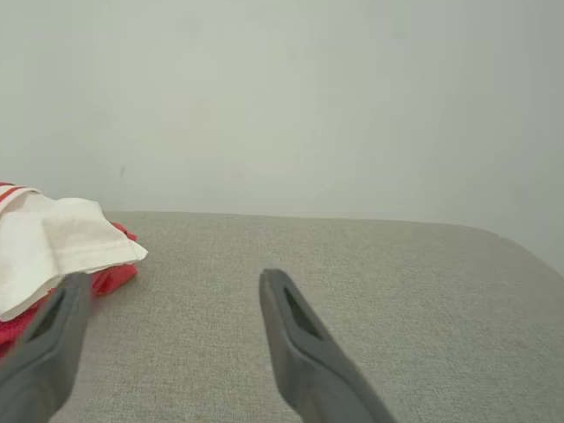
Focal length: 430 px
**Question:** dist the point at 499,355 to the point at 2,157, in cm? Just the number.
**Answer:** 69.8

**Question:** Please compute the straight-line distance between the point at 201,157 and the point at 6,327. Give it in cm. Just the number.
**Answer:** 47.2

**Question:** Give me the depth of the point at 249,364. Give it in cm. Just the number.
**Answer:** 26.8

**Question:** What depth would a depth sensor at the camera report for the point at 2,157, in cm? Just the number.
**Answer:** 62.4

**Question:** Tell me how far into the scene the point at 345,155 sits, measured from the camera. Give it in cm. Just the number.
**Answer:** 69.1

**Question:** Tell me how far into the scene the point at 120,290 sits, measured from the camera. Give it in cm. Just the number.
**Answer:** 31.8

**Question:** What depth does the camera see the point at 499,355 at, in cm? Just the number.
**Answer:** 32.0

